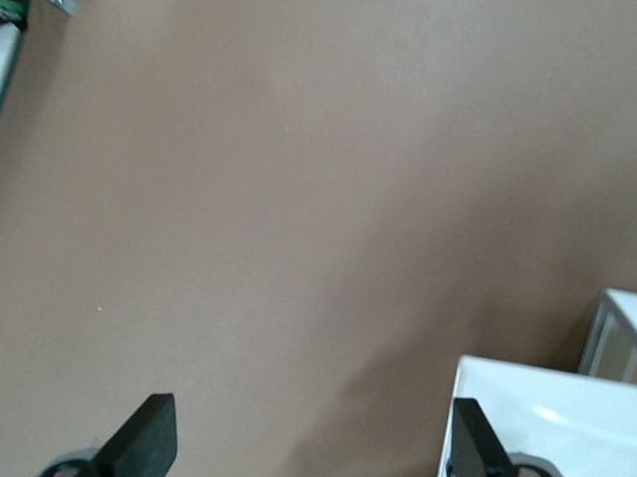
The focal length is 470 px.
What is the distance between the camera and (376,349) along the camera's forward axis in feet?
1.64

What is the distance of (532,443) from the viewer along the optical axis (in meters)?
0.27

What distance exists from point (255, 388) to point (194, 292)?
0.13 meters

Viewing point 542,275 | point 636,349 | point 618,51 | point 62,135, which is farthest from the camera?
point 62,135

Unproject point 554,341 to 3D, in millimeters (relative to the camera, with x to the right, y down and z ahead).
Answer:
(232, 101, 446)

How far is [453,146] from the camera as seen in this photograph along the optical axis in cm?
41.7

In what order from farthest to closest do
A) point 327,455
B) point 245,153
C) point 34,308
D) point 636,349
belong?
point 34,308, point 327,455, point 245,153, point 636,349

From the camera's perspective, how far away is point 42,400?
658 millimetres

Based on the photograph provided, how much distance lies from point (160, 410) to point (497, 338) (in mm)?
395

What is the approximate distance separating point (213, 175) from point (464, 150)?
0.25 meters

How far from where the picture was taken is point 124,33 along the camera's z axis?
46.4 centimetres

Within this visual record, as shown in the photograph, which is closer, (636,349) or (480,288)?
(636,349)

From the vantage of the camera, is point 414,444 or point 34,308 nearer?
point 414,444

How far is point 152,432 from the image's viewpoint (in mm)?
136

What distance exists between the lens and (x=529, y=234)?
0.42 metres

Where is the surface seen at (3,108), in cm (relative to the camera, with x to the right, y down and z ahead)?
(-33.9, -14.0, 52.7)

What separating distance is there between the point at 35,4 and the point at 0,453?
2.042 feet

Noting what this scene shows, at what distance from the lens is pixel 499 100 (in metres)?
0.39

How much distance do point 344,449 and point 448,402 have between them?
14.3 cm

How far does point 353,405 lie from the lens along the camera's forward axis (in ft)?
1.74

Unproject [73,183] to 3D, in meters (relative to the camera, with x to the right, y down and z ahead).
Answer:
(-0.268, -0.061, 0.534)

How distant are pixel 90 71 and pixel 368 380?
0.43 m

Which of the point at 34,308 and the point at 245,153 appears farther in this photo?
the point at 34,308
